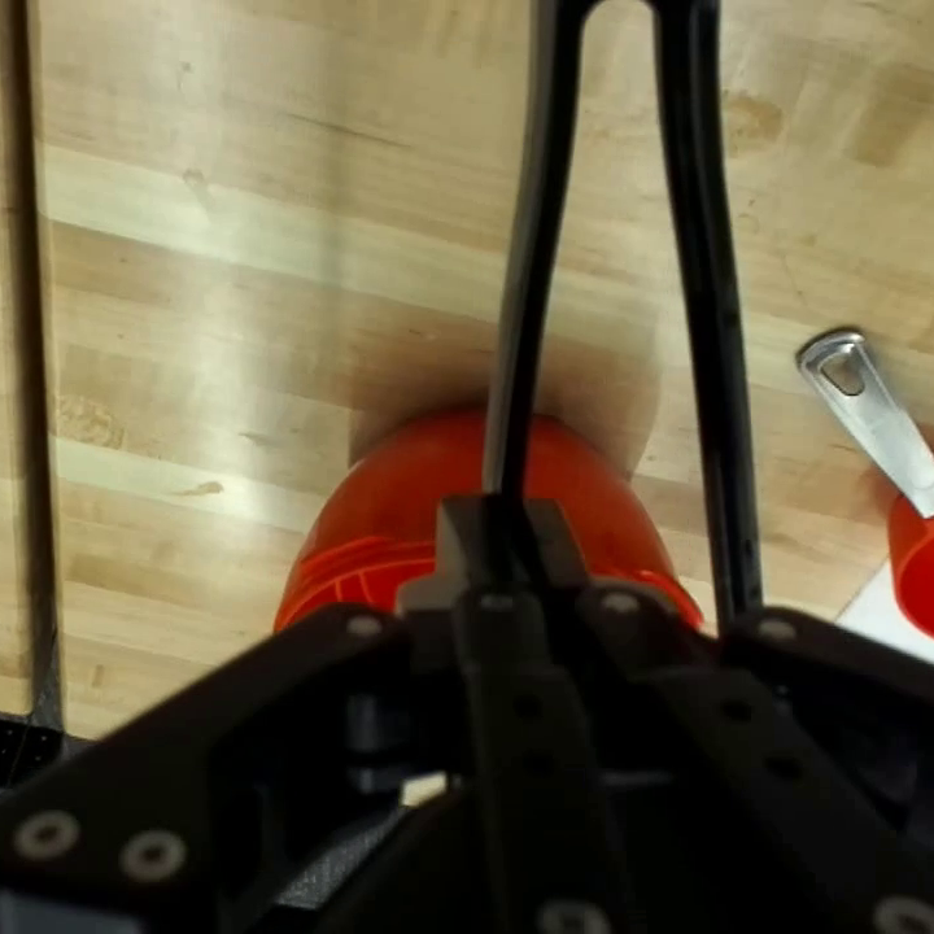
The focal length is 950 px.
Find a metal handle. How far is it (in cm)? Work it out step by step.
Pixel: (834, 361)
Edges: (820, 335), (932, 516)
Apparent span = sqrt((932 - 820)^2 + (516 - 335)^2) = 213 px
Physical span ≈ 7.0 cm
Distance from the camera = focal length * physical span / apparent span = 950 * 7.0 / 213 = 31.2 cm
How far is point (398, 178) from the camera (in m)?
0.27
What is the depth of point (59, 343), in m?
0.34
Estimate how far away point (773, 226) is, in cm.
27.0
